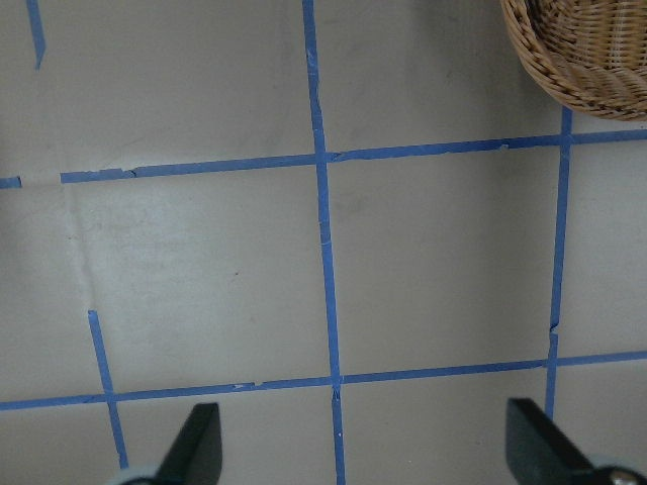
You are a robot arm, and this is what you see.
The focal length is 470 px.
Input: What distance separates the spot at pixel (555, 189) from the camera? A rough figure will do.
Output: 46 cm
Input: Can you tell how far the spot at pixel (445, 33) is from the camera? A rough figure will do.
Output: 42 cm
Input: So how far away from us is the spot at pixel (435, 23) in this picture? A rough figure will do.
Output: 42 cm
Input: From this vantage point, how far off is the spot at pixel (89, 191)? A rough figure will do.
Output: 45 cm
